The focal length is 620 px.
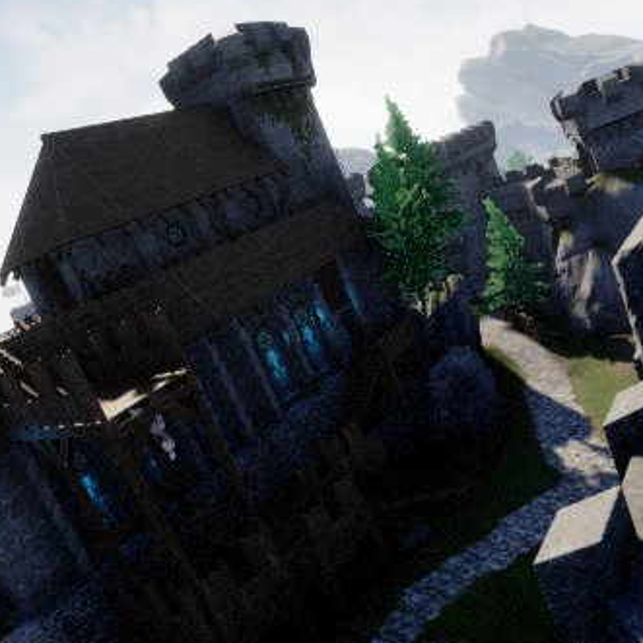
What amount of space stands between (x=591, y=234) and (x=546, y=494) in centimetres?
2473

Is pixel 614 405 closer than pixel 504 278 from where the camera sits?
Yes

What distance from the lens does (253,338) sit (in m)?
32.0

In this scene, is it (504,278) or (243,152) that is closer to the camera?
(243,152)

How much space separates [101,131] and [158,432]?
1943 cm

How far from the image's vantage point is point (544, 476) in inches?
1247

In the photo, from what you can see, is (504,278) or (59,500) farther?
(504,278)

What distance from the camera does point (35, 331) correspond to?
2609 centimetres

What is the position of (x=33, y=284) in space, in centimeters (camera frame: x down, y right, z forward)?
(-192, -1408, 3241)

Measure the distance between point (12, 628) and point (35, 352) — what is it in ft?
32.1

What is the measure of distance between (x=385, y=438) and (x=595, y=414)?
491 inches

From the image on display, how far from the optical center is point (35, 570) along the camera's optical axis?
23.5 m

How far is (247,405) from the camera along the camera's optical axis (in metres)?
31.1

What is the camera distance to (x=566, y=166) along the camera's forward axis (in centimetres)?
5461

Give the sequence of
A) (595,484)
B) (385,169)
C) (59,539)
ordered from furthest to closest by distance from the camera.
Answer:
(385,169)
(595,484)
(59,539)

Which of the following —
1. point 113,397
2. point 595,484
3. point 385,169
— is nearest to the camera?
point 113,397

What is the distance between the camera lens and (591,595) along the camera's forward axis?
359 inches

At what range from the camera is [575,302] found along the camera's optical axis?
47.6 metres

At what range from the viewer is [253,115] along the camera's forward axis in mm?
39064

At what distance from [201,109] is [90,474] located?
78.2 feet

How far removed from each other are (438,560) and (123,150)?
25.9 meters

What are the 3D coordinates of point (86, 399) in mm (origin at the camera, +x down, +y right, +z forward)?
(2155, -6567, 18516)

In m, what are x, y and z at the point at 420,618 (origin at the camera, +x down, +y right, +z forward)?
(11.06, 3.80, 23.40)
